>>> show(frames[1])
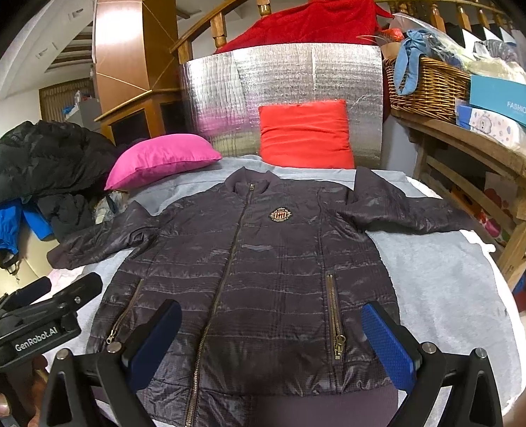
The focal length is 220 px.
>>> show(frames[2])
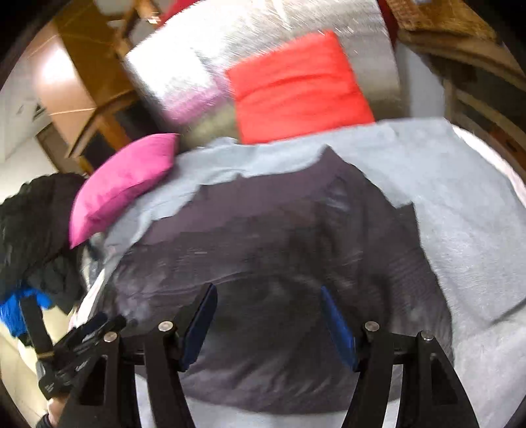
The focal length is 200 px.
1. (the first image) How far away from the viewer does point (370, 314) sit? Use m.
approximately 0.09 meters
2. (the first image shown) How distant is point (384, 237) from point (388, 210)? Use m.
approximately 0.06 meters
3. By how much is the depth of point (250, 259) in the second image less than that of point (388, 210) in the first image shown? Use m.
0.15 meters
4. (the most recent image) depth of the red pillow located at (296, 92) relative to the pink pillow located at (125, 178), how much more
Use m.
approximately 0.08 meters
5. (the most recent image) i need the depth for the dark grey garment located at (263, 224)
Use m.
approximately 0.24 meters
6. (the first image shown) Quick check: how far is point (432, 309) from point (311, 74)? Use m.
approximately 1.01 meters
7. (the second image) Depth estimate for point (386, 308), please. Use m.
approximately 0.13 meters
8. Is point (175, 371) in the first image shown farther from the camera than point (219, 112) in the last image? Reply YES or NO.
NO
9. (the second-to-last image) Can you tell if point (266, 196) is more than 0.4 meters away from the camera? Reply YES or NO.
YES
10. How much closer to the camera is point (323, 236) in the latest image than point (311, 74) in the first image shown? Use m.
0.65 meters
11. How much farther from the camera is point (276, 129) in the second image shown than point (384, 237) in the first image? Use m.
0.10 meters
